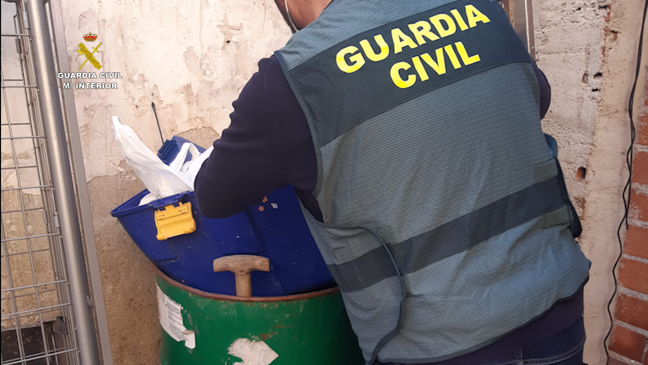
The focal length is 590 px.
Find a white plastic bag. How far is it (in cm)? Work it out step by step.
Pixel: (150, 165)
Edges: (113, 128), (179, 193)
Apparent span = √((179 - 113)² + (193 - 128)²) = 93 px
Physical span ≈ 24.8 cm
Depth = focal length · physical span / apparent span = 590 · 24.8 / 93 = 157.3 cm
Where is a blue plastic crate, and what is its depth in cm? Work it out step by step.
Pixel: (233, 238)
Edges: (111, 213), (323, 260)
Apparent span = √((323 - 111)² + (260 - 213)²) = 217 px
Physical span ≈ 57.6 cm
Depth = focal length · physical span / apparent span = 590 · 57.6 / 217 = 156.6 cm
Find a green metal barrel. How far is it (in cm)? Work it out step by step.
Pixel: (254, 329)
Edges: (161, 321), (355, 336)
Apparent span = √((355 - 161)² + (336 - 321)²) = 195 px
Physical span ≈ 51.5 cm
Depth = focal length · physical span / apparent span = 590 · 51.5 / 195 = 155.8 cm
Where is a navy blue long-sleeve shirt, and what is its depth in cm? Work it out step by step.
Pixel: (293, 162)
Edges: (228, 128), (565, 326)
Apparent span = √((565 - 228)² + (326 - 128)²) = 391 px
Physical span ≈ 79.0 cm
Depth = focal length · physical span / apparent span = 590 · 79.0 / 391 = 119.2 cm
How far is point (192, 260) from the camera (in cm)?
159.2
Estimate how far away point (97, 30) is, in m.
1.904
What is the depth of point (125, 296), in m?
2.063
